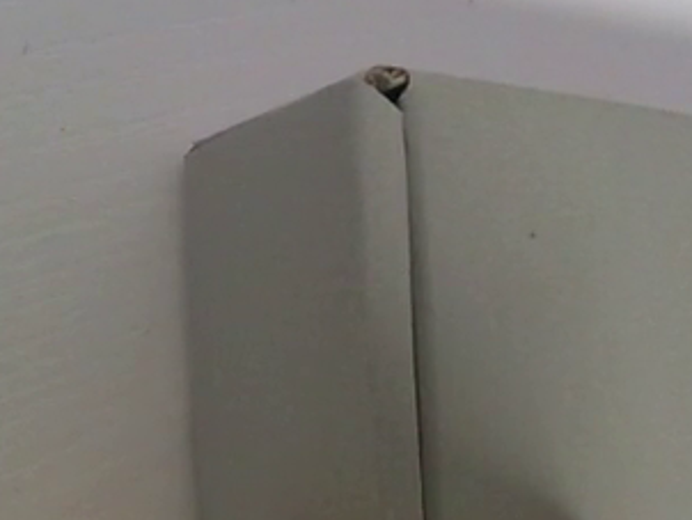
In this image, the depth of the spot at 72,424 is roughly 10.6 cm.
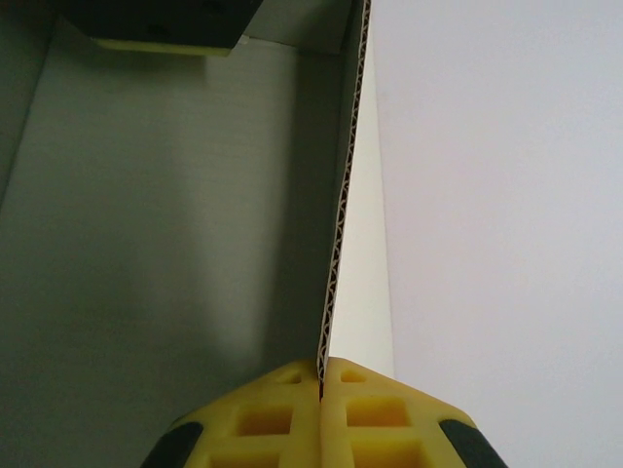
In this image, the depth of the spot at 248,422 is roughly 7.0 cm.
